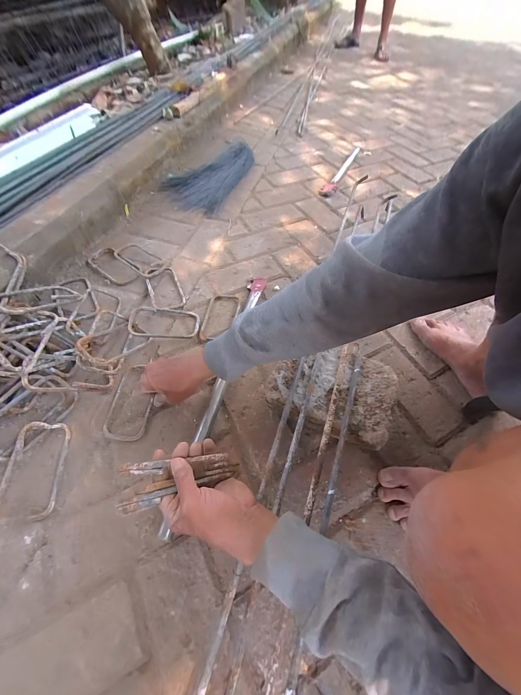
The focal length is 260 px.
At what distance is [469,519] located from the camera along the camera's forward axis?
0.422 ft

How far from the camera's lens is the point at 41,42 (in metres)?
1.14

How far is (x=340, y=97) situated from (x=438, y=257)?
192.0cm

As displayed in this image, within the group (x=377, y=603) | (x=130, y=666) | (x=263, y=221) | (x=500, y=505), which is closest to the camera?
(x=500, y=505)

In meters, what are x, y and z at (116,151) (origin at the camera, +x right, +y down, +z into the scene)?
(-0.423, -0.572, 0.766)

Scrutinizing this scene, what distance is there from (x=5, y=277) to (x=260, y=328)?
539 mm

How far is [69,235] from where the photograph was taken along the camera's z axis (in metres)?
0.62

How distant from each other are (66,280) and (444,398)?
34.79 inches

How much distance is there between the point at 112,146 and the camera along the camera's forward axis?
30.46 inches

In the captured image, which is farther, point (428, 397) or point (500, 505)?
point (428, 397)

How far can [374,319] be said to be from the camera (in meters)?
0.31

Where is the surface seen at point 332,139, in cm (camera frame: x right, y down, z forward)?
(33.4, -96.1, 121.0)

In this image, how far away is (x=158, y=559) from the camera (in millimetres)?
384

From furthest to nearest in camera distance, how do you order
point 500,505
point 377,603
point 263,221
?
point 263,221 → point 377,603 → point 500,505

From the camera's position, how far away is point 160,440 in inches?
18.65

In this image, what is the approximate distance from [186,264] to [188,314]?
17.8cm

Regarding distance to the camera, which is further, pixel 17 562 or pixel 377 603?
pixel 17 562

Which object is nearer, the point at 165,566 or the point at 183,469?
the point at 183,469

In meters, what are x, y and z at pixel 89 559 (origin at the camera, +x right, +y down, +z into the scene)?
(-0.249, 0.308, 0.380)

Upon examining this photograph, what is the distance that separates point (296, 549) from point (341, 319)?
261 mm

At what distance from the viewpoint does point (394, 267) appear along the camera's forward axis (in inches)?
10.04

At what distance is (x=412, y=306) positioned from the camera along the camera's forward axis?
0.924 ft

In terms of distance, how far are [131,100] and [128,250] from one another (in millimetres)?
787
